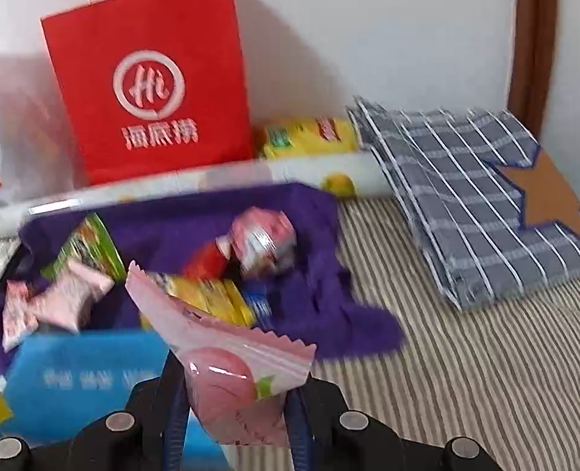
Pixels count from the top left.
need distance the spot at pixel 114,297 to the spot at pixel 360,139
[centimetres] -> 37.6 centimetres
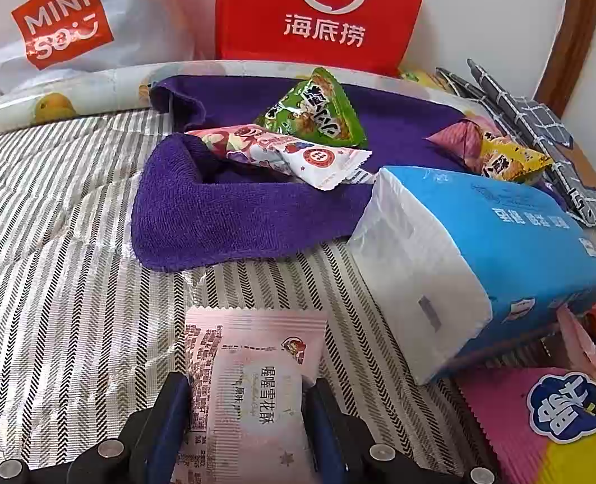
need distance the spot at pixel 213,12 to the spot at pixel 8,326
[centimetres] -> 44.9 centimetres
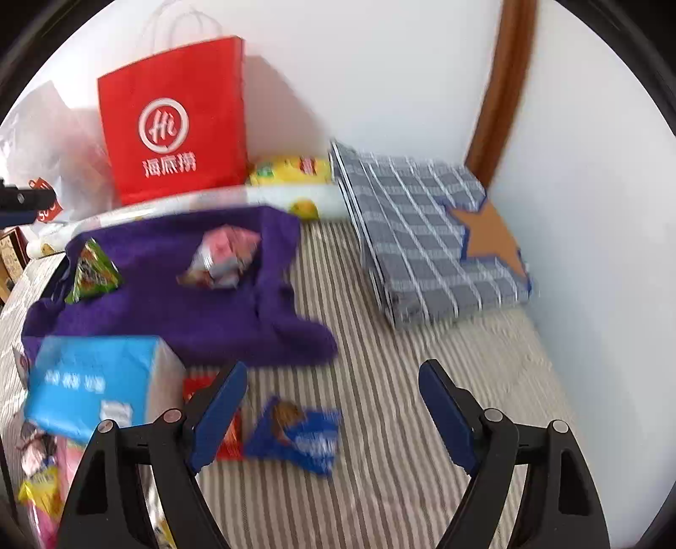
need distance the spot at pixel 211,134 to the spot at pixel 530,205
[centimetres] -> 53.8 centimetres
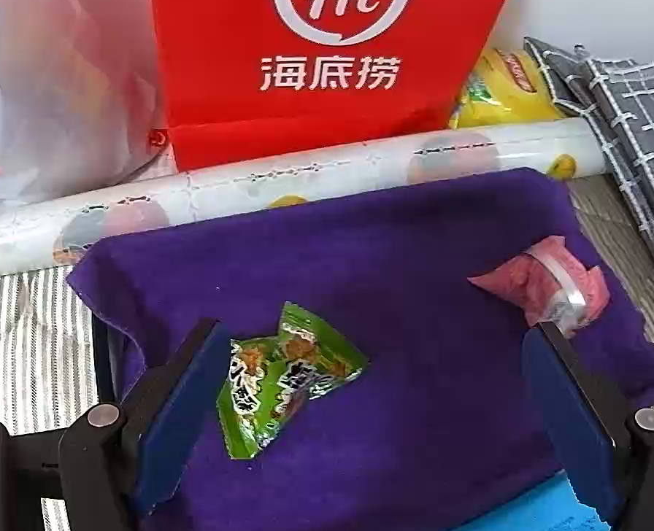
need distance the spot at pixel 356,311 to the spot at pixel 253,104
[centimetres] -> 15.5 centimetres
